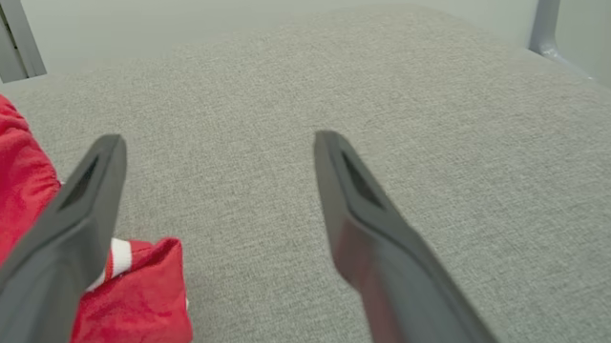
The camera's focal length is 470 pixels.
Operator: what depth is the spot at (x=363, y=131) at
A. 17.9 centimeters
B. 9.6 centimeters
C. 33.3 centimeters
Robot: C. 33.3 centimeters
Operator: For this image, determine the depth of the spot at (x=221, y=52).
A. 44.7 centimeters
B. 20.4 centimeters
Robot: A. 44.7 centimeters
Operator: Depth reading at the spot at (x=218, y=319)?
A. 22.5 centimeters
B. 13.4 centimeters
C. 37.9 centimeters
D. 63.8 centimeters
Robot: A. 22.5 centimeters
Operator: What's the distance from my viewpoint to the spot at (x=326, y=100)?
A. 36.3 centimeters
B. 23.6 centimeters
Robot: A. 36.3 centimeters
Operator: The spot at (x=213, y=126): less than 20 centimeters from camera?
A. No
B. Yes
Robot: A. No
